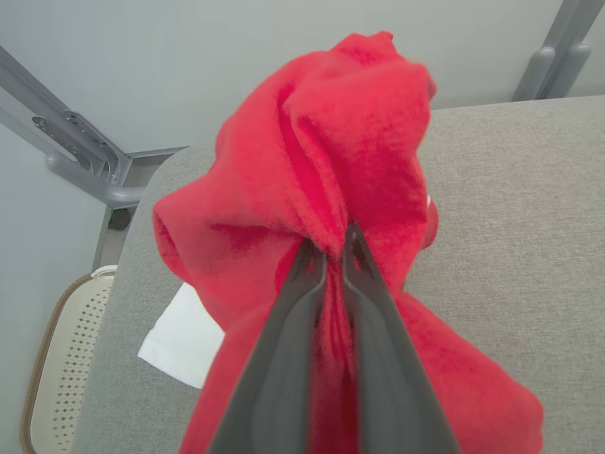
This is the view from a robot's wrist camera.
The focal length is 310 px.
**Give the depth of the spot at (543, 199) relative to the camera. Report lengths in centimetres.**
25.7

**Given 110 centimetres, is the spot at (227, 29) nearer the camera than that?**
Yes.

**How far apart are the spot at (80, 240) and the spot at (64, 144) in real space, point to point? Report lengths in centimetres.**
20.8

